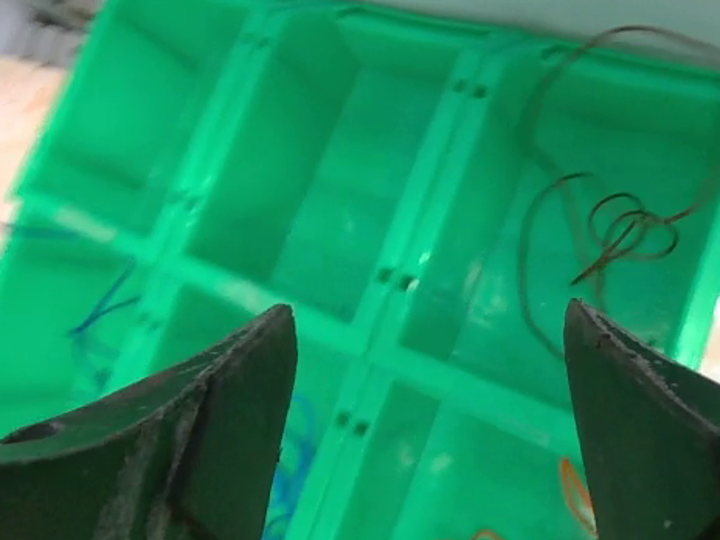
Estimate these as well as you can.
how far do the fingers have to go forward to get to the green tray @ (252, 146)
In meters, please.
0.156
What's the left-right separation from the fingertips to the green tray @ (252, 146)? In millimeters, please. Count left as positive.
96
